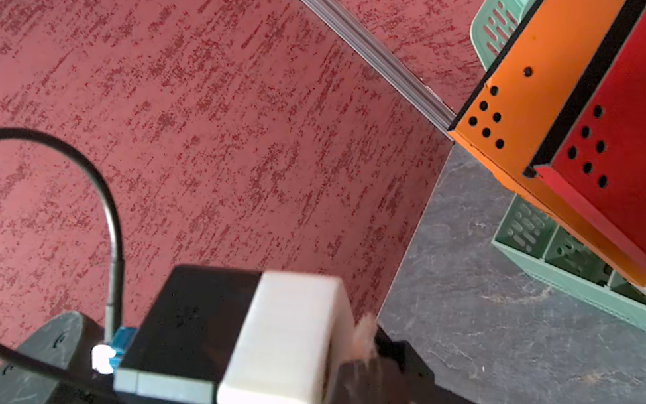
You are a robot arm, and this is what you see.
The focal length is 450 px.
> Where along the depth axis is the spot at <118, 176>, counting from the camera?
around 696 mm
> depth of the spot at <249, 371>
around 100 mm
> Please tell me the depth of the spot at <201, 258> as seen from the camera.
around 757 mm
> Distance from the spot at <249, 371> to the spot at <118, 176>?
around 665 mm
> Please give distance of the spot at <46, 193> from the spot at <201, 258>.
around 233 mm
